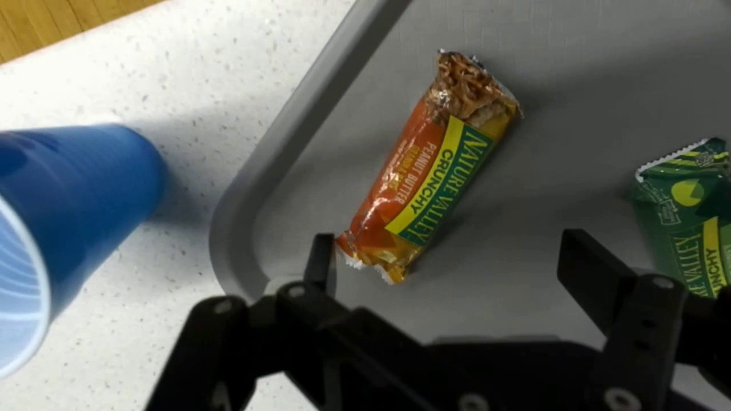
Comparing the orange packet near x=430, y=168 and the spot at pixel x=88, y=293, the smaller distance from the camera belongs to the orange packet near x=430, y=168.
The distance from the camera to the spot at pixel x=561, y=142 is 226 mm.
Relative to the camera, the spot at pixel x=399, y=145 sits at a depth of 212 mm.
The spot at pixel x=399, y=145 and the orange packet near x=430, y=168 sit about 20 mm from each other.
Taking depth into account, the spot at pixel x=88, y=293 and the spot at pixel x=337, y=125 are 197 mm apart.
